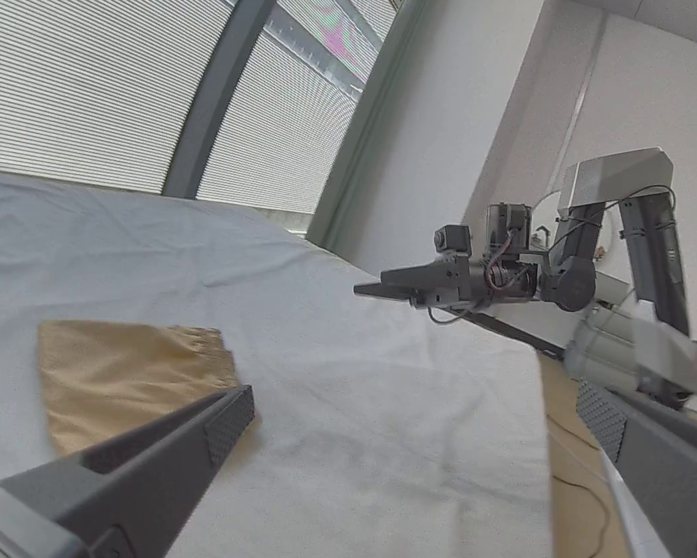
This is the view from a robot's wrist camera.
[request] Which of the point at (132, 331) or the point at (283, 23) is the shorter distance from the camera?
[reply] the point at (132, 331)
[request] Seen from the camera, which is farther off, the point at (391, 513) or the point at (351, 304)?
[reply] the point at (351, 304)
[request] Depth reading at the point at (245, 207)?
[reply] roughly 1.67 m
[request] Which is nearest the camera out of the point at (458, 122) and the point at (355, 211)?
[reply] the point at (458, 122)
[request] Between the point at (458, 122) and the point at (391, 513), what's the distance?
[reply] roughly 2.08 m
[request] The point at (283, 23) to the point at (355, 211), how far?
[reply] roughly 1.23 m
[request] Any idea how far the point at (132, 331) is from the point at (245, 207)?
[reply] roughly 1.31 m
